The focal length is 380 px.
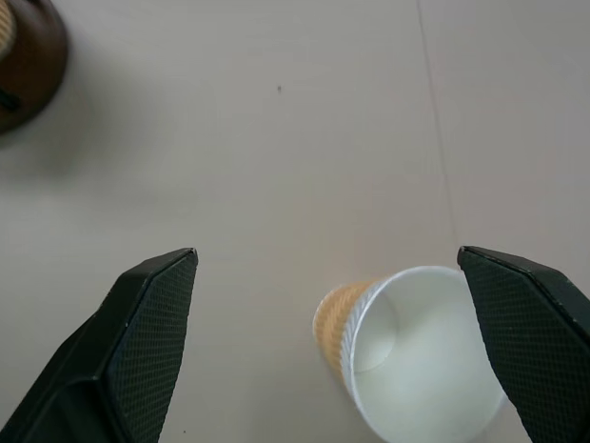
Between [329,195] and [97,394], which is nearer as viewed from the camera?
[97,394]

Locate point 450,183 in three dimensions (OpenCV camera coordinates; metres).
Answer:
(0.113, -0.028, 0.273)

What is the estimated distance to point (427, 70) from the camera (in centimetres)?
27.5

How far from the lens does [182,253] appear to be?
93 mm

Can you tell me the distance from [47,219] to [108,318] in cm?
17.2

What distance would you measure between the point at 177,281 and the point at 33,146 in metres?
0.17

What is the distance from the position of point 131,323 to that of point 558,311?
74 millimetres

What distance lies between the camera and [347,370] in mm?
155

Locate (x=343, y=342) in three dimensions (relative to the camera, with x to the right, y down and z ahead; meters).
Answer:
(0.021, 0.052, 0.162)

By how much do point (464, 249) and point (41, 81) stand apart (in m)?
0.23

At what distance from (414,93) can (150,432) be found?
26.6 cm

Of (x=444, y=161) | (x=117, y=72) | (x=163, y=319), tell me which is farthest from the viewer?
(x=444, y=161)

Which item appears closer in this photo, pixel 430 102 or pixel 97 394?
pixel 97 394

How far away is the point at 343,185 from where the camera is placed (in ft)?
0.82

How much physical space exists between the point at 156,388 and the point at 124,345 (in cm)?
1.7

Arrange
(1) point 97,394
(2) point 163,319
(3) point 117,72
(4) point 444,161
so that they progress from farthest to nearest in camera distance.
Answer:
(4) point 444,161, (3) point 117,72, (2) point 163,319, (1) point 97,394

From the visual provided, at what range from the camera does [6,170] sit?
7.77 inches

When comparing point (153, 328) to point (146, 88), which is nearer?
point (153, 328)

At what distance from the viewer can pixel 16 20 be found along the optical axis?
18.8 cm

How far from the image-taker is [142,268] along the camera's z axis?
7.9cm

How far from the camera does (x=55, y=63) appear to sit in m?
0.20

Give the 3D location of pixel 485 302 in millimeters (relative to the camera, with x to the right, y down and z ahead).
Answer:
(46, 19, 90)

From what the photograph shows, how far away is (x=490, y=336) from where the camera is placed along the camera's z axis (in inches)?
3.47
